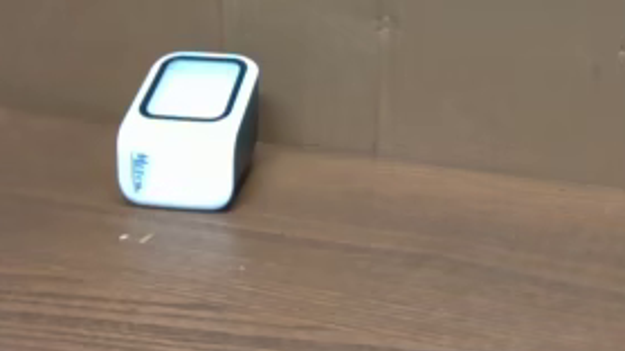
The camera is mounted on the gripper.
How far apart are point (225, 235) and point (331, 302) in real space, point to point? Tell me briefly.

The Euclidean distance from point (225, 235) to point (331, 302) measures 113 mm.

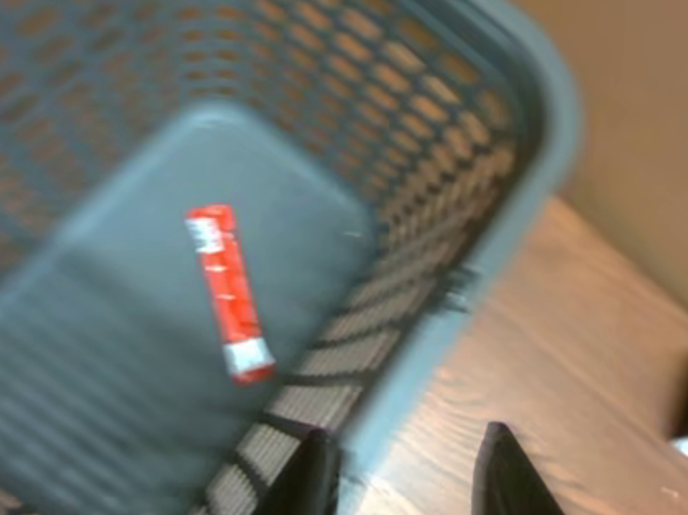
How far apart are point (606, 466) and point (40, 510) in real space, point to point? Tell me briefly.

The Euclidean distance from point (606, 466) to point (40, 510) measures 517 mm.

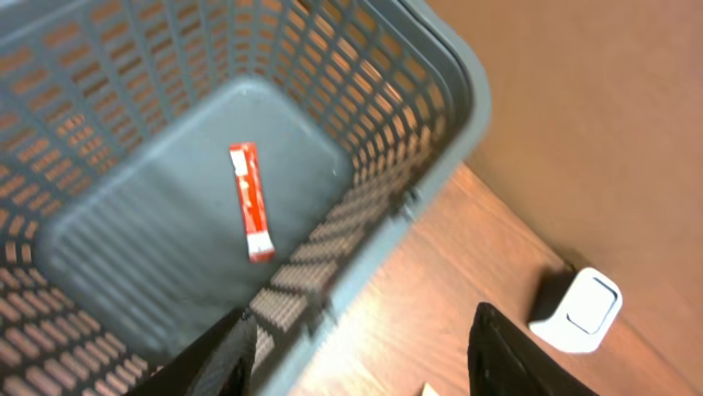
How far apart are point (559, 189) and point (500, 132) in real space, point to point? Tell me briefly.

The Euclidean distance from point (559, 189) to point (500, 132) measures 132 mm.

